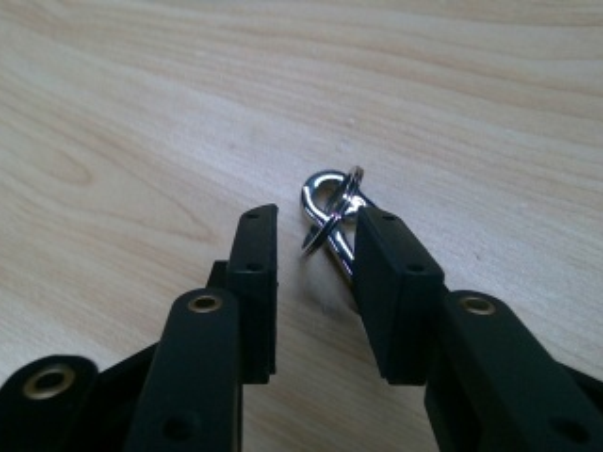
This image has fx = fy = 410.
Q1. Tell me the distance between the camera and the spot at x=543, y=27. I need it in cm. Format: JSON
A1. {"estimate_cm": 15.6}

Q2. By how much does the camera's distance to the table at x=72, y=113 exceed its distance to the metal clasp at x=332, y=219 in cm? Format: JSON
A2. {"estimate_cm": 3.3}

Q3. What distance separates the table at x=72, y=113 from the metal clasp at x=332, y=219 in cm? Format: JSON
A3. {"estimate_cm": 10.6}

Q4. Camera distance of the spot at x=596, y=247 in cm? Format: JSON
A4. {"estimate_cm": 12.4}

